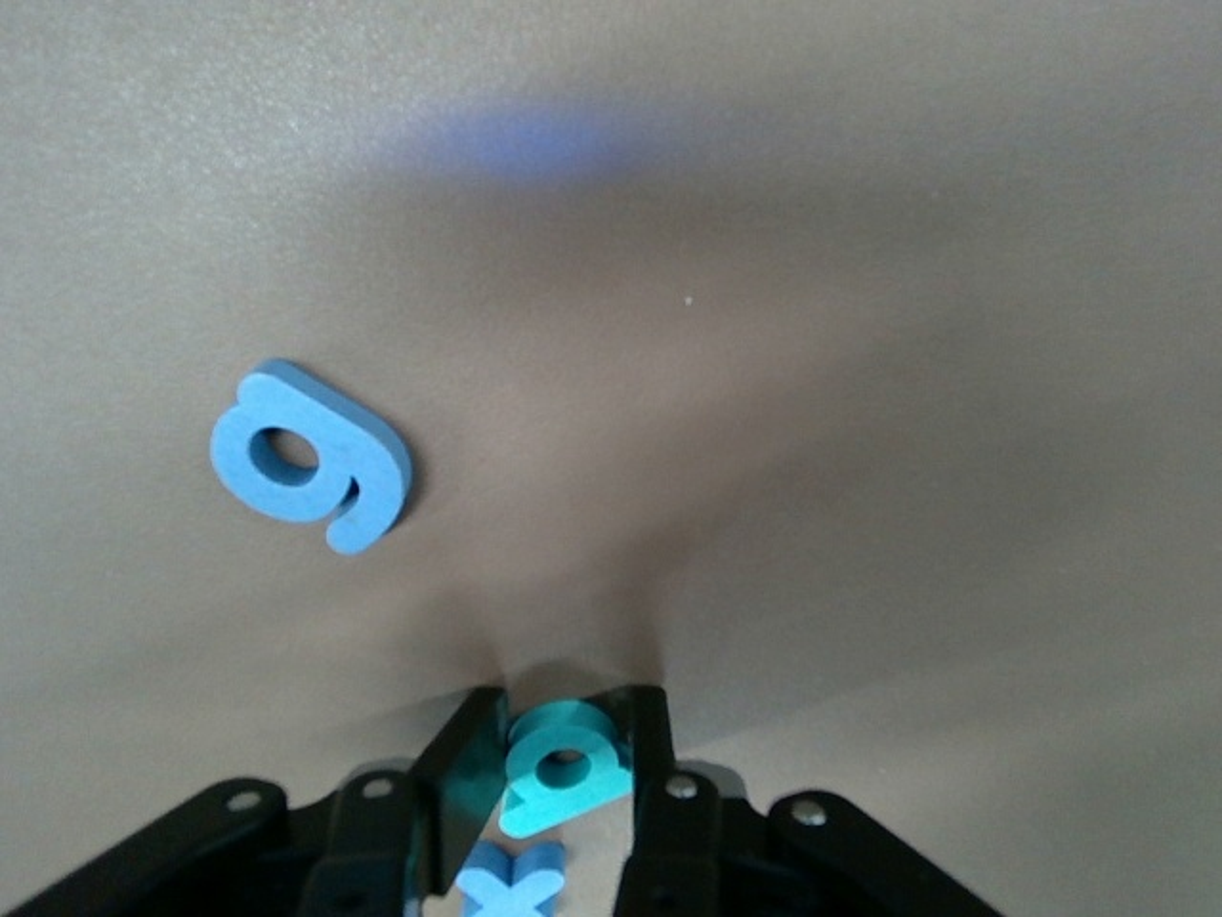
Could you tell me the width of the darker blue round letter at pixel [308, 469] in m? No need to be exact. Format: JSON

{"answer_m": 0.03}

I want to know how far the darker blue round letter at pixel [308, 469] is from the camera. Give it in m. No need to be exact. Format: JSON

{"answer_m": 0.13}

